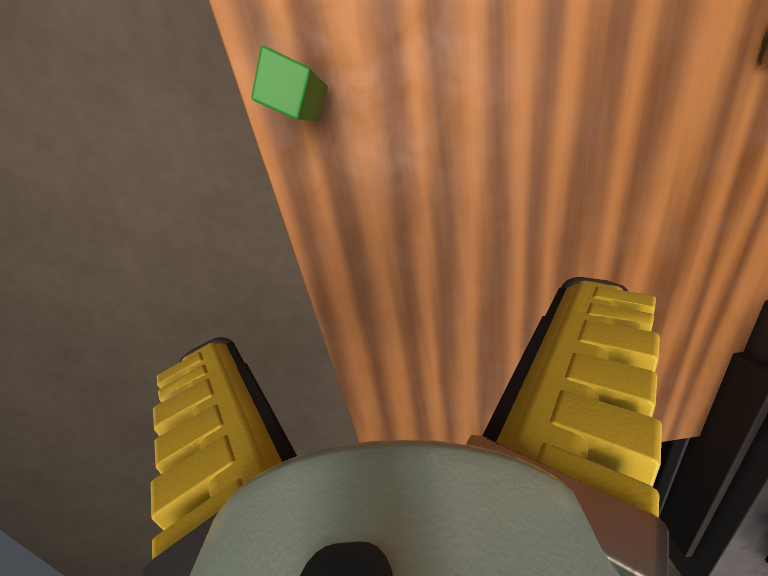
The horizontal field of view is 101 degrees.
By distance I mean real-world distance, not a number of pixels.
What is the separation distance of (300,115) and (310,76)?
0.075 ft

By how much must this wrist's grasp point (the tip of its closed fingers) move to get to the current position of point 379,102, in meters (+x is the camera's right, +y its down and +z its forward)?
(-0.008, -0.182, 0.158)

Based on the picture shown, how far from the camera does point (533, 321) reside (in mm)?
386

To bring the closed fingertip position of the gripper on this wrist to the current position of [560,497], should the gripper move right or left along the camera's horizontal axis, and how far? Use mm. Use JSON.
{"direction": "right", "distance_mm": 20}

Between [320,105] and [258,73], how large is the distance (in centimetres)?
8.0

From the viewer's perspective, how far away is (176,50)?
0.94 m

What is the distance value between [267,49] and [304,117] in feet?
0.14

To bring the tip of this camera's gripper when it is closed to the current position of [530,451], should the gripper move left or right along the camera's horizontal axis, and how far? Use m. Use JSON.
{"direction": "right", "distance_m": 0.022}

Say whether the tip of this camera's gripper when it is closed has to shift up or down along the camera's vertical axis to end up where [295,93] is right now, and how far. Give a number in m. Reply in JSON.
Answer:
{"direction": "up", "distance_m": 0.140}

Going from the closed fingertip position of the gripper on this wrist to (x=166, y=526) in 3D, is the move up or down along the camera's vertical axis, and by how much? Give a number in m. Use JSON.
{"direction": "down", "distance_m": 0.026}

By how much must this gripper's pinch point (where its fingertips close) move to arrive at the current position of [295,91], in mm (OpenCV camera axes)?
(-58, -141, 76)

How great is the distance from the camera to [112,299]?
1310mm

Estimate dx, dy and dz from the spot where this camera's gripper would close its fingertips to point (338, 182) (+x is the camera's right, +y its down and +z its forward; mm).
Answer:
(-48, -122, 187)

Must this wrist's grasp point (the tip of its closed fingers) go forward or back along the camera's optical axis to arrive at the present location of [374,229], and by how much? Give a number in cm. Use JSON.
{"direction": "forward", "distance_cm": 21.0}

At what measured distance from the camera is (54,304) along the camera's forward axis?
1311mm

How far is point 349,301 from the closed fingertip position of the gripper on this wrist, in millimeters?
251

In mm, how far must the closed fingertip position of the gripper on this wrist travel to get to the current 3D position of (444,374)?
327

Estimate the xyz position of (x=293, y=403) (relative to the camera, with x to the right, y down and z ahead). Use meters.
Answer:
(-0.465, 0.593, 1.617)

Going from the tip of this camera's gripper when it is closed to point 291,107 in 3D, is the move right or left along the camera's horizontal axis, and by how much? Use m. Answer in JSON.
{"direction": "left", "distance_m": 0.062}

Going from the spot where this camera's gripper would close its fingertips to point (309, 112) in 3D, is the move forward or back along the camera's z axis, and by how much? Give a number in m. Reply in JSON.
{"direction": "forward", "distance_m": 0.111}
